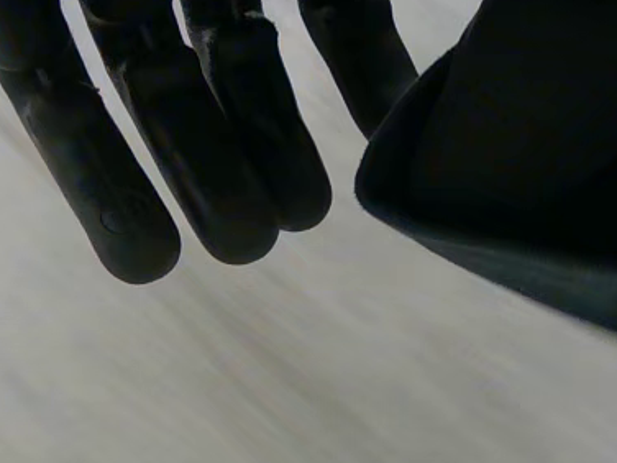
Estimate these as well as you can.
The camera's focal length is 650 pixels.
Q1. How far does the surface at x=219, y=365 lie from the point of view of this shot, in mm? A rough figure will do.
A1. 522

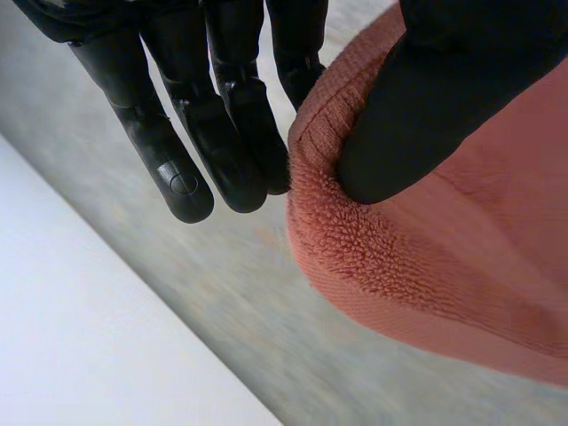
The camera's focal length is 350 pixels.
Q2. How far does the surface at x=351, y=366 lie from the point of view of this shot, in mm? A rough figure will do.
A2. 518

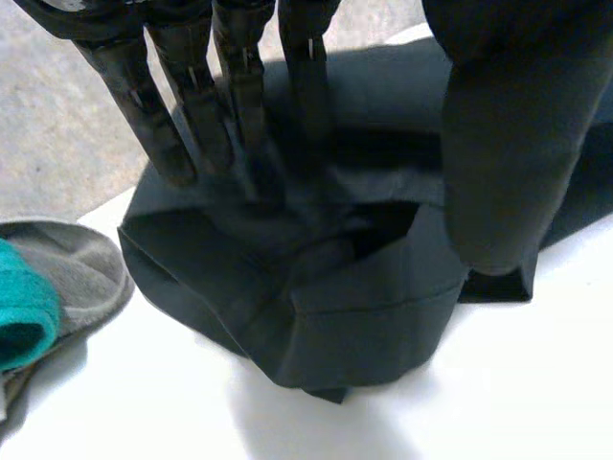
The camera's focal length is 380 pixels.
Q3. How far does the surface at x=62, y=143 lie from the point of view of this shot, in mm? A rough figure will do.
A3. 612

